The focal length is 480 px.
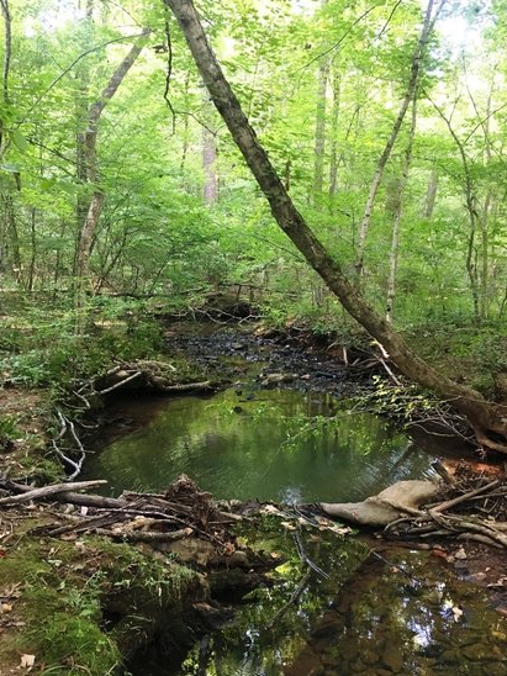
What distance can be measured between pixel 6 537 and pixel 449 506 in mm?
5011

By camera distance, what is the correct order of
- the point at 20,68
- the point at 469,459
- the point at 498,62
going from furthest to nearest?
the point at 498,62
the point at 20,68
the point at 469,459

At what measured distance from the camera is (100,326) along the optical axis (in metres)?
15.9

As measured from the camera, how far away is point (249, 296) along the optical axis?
2215 cm

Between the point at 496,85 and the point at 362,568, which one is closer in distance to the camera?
the point at 362,568

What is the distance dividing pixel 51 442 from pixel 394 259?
7410 mm

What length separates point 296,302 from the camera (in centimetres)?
1747

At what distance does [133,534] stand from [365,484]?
4.33 m

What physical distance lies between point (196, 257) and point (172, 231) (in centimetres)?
216

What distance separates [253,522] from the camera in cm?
575

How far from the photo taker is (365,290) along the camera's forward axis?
1410 centimetres

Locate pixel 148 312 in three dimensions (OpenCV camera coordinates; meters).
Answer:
(-3.68, -0.88, 16.69)

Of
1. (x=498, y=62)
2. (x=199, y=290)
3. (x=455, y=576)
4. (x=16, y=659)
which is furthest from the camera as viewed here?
(x=199, y=290)

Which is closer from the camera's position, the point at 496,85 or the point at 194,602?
the point at 194,602

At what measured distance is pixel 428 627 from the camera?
418 centimetres

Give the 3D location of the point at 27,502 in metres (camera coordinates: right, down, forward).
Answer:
(-2.16, 1.58, 4.51)

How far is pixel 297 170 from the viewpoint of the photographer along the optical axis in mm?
8829

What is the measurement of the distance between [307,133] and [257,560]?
1163cm

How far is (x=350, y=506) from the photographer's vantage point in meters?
6.18

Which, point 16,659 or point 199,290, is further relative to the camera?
point 199,290

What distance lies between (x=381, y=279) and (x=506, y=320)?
448 centimetres

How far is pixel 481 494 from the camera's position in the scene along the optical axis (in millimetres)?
6195

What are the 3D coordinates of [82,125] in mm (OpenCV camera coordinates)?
(-3130, -3881, 8764)
